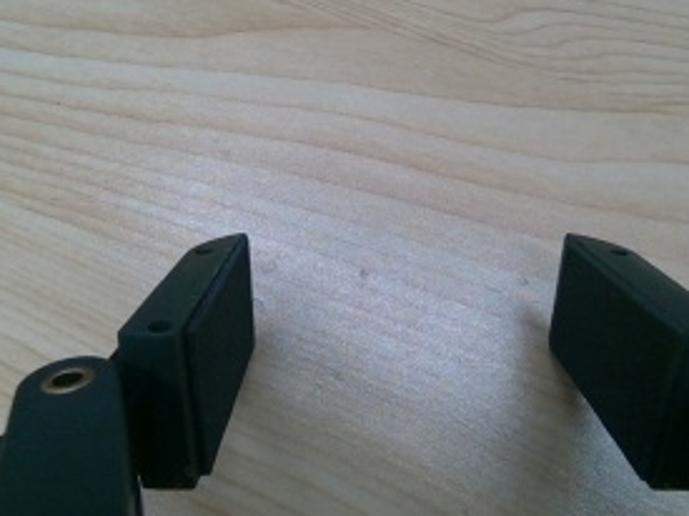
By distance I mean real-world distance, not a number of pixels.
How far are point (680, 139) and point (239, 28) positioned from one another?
118 millimetres

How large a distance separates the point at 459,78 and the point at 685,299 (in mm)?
89

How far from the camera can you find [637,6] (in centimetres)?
15.3

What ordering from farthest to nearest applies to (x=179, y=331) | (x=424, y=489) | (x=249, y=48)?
(x=249, y=48) → (x=424, y=489) → (x=179, y=331)

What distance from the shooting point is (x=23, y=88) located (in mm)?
143

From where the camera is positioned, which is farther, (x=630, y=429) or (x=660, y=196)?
(x=660, y=196)

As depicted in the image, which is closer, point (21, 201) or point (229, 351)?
point (229, 351)

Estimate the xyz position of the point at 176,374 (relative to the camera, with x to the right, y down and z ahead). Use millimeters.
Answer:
(-20, 14, 65)

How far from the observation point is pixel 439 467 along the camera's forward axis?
9.4 cm

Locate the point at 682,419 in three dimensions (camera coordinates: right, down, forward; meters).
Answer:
(0.041, 0.020, 0.065)

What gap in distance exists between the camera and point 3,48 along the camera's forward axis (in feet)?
0.49

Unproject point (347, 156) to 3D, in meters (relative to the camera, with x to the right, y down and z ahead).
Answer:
(0.001, -0.024, 0.129)

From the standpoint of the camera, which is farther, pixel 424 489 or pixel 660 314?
pixel 424 489

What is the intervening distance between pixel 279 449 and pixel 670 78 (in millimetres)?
132

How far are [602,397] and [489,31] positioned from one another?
10.9 centimetres

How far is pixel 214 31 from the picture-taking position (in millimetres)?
151

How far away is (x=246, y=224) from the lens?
120 millimetres

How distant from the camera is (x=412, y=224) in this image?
0.390ft

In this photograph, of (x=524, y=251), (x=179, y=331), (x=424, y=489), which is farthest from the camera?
(x=524, y=251)

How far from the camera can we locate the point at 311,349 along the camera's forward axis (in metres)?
0.11

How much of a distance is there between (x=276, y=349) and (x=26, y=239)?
0.204ft

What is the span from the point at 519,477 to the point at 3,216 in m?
0.12

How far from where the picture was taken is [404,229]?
0.388 ft
